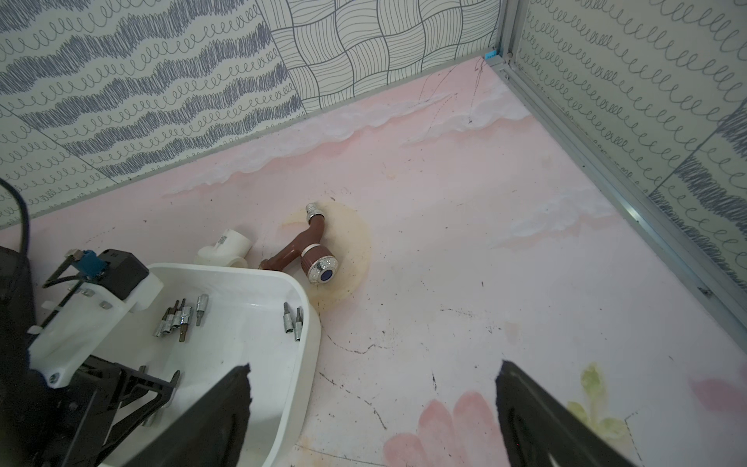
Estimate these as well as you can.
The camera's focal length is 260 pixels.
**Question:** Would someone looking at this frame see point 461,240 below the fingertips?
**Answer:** no

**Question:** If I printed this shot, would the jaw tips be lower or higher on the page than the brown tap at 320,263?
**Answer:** lower

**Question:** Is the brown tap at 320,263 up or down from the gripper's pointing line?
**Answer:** down

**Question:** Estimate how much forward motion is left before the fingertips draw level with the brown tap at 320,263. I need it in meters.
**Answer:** about 0.182 meters

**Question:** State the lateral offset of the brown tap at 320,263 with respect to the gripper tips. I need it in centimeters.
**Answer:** 5.8 centimeters left

